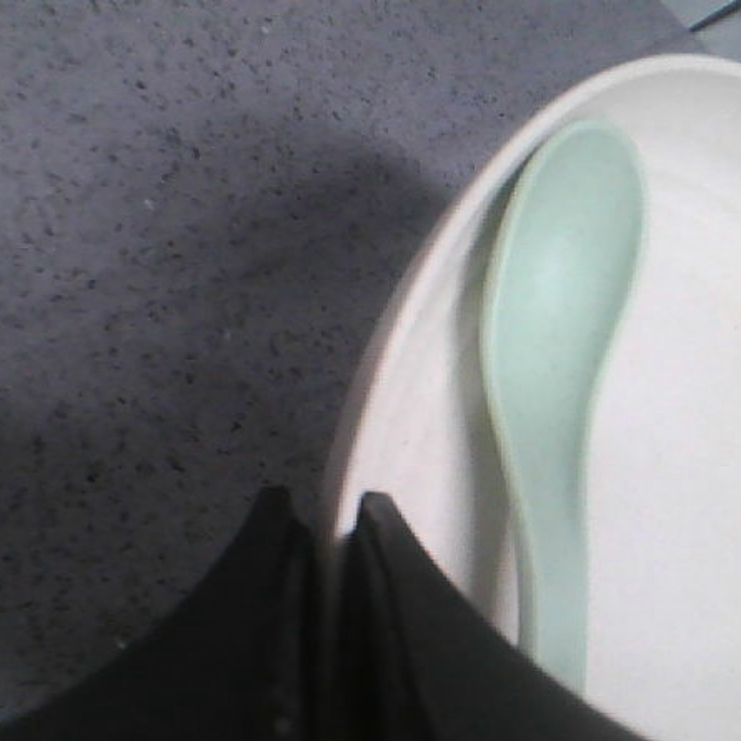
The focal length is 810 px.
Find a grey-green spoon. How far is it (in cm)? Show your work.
Location: (560, 350)
Edge pixels: (520, 598), (581, 122)
Apparent span = sqrt((581 - 520)**2 + (598 - 122)**2) = 480 px
True span ~ 9.8 cm
Distance from the camera = focal length * true span / apparent span = 810 * 9.8 / 480 = 16.5 cm
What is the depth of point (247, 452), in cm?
24.3
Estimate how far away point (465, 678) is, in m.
0.074
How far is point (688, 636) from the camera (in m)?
0.199
